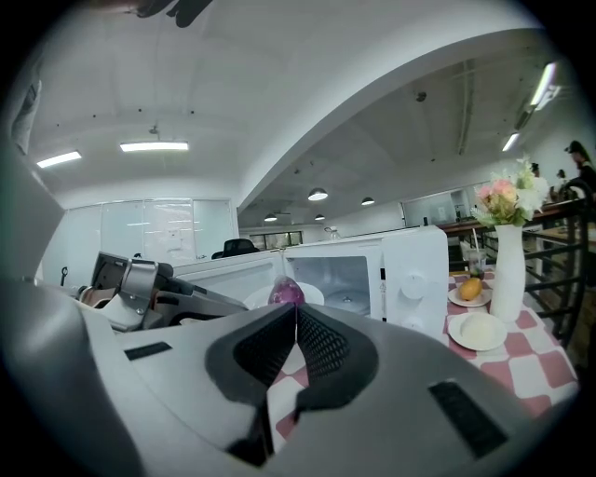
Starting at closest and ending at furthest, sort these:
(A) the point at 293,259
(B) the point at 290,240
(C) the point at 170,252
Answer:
(A) the point at 293,259 < (C) the point at 170,252 < (B) the point at 290,240

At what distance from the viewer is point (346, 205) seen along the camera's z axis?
5.256 meters

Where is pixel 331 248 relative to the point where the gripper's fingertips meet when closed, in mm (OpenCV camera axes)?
(83, -23, 222)

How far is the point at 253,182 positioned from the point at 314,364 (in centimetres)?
281.6

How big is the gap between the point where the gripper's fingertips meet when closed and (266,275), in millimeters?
352

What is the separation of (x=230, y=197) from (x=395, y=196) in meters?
5.355

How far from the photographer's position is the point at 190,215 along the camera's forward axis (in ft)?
9.215

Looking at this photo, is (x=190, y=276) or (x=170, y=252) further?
(x=170, y=252)

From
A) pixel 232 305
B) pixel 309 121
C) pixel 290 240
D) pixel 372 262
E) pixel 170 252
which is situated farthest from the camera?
pixel 290 240

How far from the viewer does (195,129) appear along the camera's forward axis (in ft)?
6.625

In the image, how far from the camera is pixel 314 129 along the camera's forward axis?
124.0 cm

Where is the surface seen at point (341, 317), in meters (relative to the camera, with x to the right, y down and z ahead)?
(0.027, 0.051, 0.080)

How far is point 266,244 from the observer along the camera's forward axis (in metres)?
5.430

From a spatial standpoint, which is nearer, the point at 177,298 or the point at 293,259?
the point at 177,298

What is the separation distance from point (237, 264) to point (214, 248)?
327.9 cm

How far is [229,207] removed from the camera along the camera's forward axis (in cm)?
328.8

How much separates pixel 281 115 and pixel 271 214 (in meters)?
3.857

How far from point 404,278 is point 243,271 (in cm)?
38.1

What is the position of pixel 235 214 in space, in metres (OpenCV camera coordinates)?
(-1.609, -0.530, 3.346)

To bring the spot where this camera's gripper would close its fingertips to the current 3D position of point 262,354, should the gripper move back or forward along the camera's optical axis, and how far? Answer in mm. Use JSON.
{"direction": "back", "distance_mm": 42}

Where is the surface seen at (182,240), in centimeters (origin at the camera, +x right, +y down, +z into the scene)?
(-266.1, 11.6, 269.4)

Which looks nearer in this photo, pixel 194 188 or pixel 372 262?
pixel 372 262

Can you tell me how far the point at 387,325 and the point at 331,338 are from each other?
3.3 centimetres

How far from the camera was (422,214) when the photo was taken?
13.191 ft

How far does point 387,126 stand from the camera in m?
2.073

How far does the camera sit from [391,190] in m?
4.298

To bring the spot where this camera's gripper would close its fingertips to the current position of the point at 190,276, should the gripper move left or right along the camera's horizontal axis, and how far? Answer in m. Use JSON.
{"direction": "left", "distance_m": 0.252}
